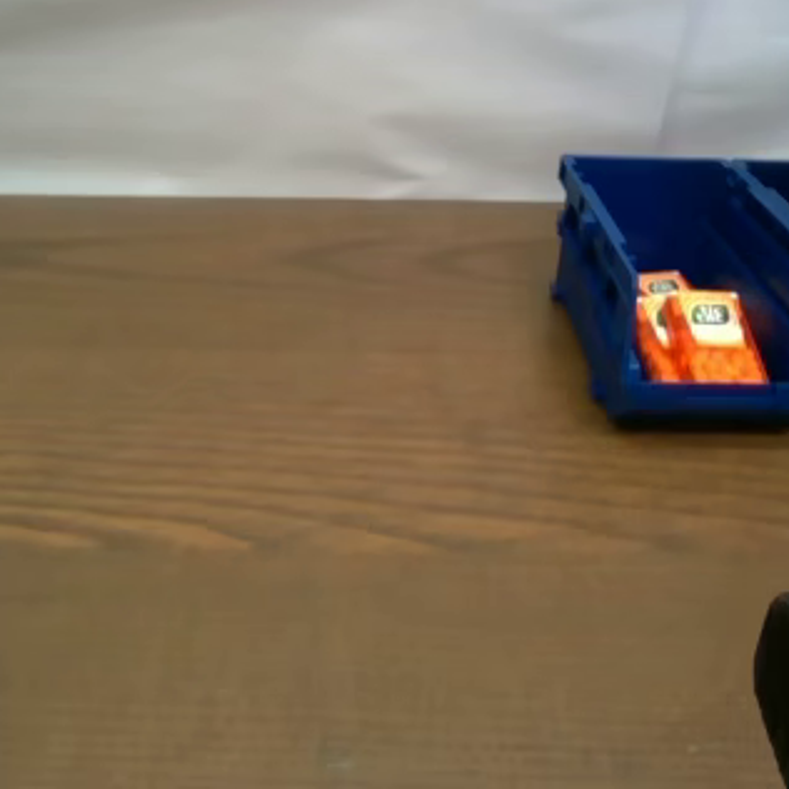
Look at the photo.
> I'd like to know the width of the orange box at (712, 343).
3.7 centimeters
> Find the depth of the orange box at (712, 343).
38.2 centimeters
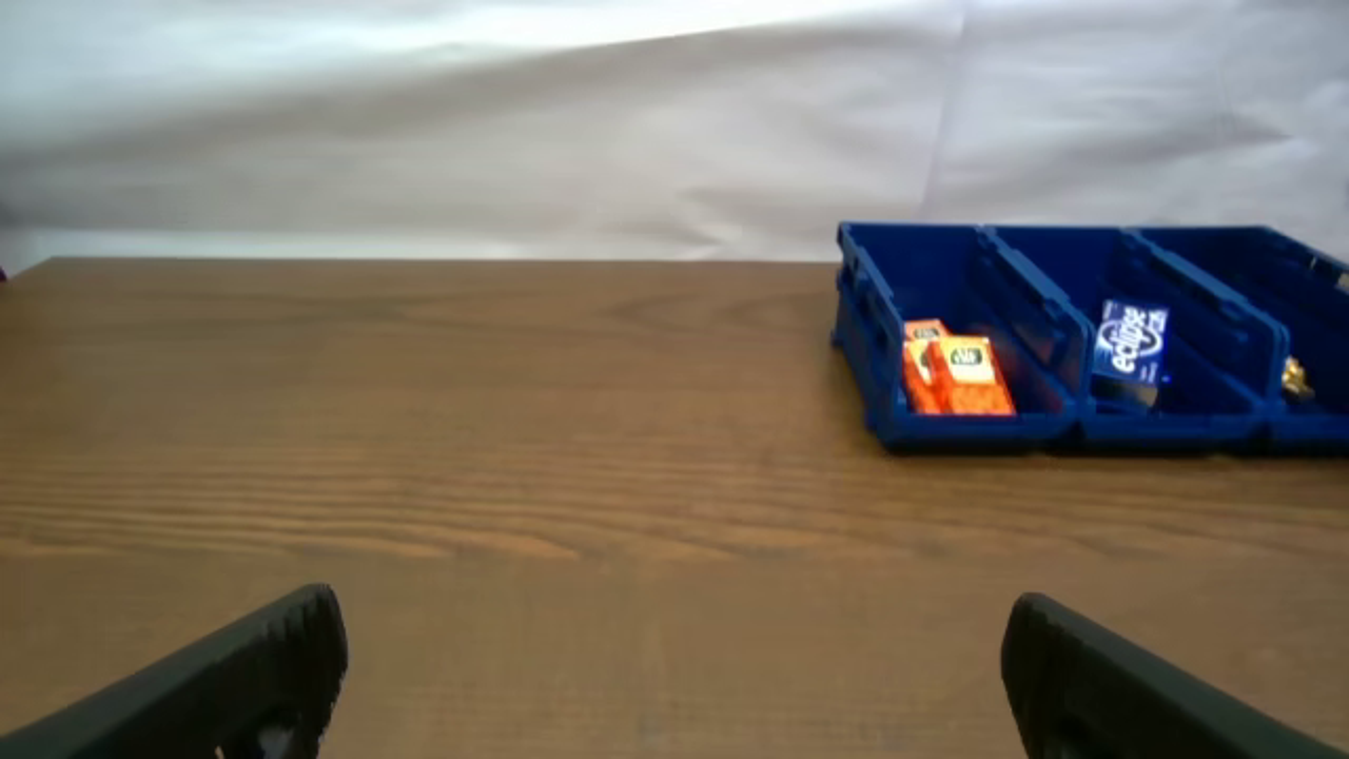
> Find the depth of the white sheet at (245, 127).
53.7 centimeters
